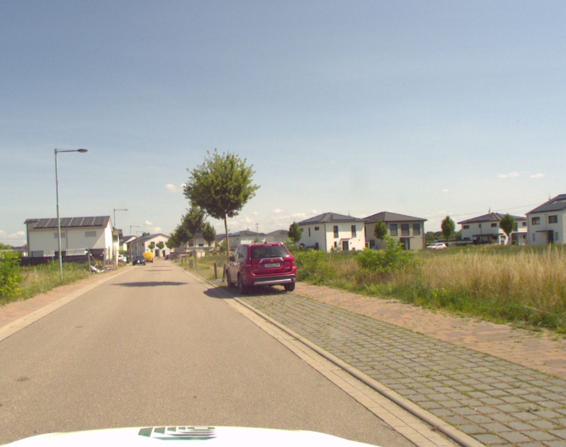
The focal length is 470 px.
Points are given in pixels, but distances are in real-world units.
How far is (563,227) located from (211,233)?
60.0 m

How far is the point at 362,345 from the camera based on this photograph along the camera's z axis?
7404 millimetres

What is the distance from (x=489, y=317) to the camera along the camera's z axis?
30.8 feet

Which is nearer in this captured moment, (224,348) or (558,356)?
(558,356)

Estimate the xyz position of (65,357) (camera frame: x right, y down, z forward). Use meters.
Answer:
(-3.11, 1.89, 6.15)

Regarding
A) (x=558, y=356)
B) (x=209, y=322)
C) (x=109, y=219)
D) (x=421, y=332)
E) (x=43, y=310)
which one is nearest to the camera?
(x=558, y=356)

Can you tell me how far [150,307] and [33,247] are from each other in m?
59.0

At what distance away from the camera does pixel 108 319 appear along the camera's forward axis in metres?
10.0

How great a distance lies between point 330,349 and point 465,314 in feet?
12.2

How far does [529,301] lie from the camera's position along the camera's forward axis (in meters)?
9.49

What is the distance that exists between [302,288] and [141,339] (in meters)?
9.51

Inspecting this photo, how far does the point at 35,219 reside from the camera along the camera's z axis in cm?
6527

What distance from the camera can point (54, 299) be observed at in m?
13.9

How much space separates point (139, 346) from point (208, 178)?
14.0m

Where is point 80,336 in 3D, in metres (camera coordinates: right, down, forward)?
(-3.68, 2.02, 7.87)

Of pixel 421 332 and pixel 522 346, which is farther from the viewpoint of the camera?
pixel 421 332

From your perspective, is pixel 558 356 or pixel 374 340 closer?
pixel 558 356

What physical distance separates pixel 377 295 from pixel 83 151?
15392 mm

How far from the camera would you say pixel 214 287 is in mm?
18696

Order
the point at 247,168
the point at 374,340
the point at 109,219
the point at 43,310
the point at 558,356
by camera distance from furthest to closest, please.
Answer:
the point at 109,219
the point at 247,168
the point at 43,310
the point at 374,340
the point at 558,356

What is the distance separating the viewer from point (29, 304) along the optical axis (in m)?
12.4

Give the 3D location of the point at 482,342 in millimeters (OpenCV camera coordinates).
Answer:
(2689, 1685, 7479)

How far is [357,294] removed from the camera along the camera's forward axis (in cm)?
1413
